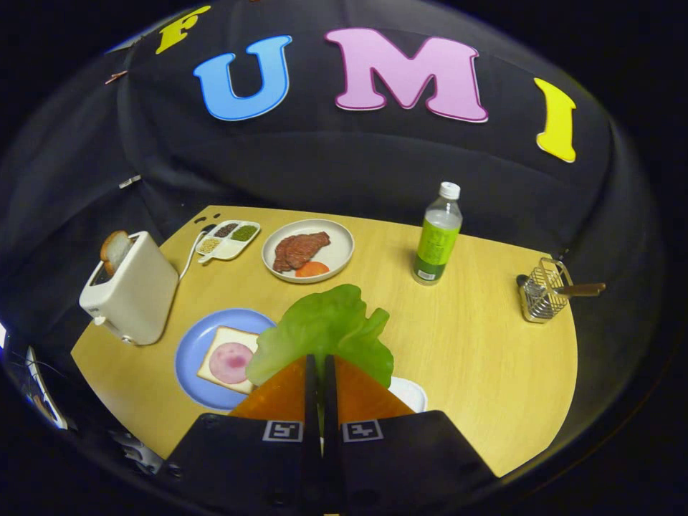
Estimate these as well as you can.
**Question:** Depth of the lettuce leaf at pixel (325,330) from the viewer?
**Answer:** About 0.157 m

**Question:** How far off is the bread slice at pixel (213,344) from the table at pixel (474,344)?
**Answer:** About 0.440 m

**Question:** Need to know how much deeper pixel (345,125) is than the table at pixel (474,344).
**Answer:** About 0.160 m

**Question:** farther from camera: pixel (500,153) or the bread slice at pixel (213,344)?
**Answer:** Pixel (500,153)

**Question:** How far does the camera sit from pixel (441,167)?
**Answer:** About 0.523 m

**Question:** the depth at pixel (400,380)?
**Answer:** About 0.288 m

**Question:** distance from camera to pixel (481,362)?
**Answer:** About 0.305 m

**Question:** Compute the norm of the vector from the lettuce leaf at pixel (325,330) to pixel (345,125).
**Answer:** About 0.553 m

